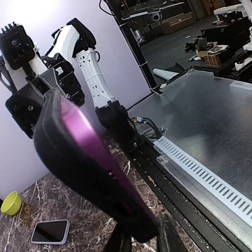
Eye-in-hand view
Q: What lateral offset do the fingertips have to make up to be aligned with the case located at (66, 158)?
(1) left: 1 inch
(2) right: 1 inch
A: (1) left: 1 inch
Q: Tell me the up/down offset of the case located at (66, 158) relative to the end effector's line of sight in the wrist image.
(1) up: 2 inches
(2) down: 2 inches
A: (1) up: 2 inches
